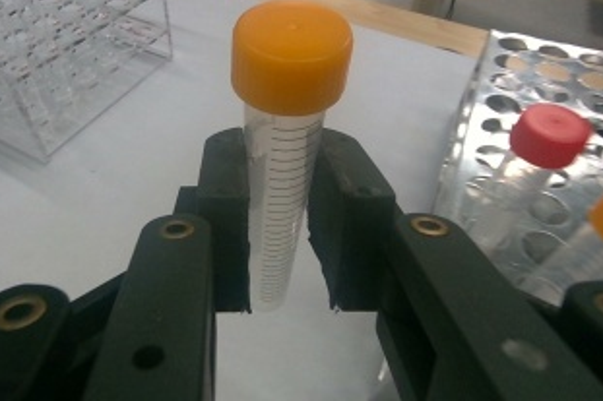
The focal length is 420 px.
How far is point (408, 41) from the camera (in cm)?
41.2
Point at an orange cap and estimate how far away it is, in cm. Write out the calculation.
Location: (291, 35)
Edge pixels: (234, 55), (348, 60)
Size in the image = √((348 - 234)² + (60 - 55)²) = 114 px
Real size ≈ 1.7 cm
Depth = focal length × real size / size in the image = 420 × 1.7 / 114 = 6.3 cm
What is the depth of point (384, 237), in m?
0.077
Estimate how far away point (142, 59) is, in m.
0.385
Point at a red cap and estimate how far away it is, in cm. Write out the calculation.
Location: (551, 132)
Edge pixels: (531, 163), (565, 109)
Size in the image = √((565 - 531)² + (163 - 109)²) = 64 px
Real size ≈ 2.1 cm
Depth = focal length × real size / size in the image = 420 × 2.1 / 64 = 13.8 cm
